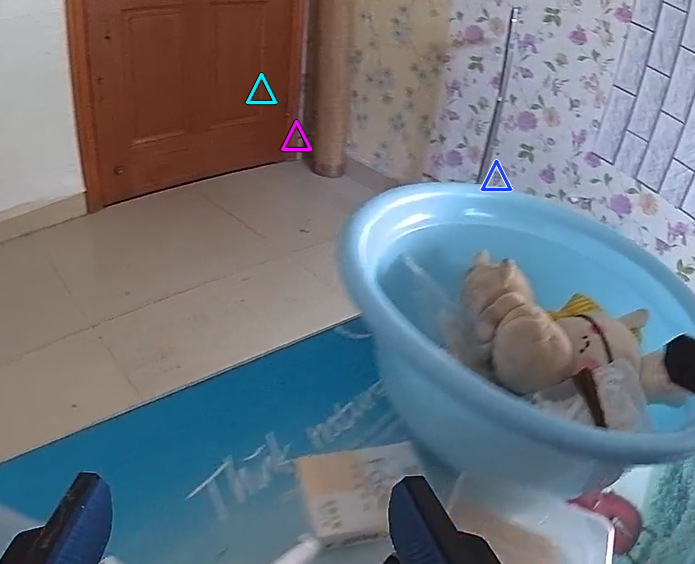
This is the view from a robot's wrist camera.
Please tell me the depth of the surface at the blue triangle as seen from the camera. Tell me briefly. Looks like 156 centimetres.
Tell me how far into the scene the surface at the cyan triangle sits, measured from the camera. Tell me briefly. Roughly 180 centimetres.
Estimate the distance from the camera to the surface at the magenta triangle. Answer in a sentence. That's 204 centimetres.
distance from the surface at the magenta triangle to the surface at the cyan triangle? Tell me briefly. ~28 centimetres
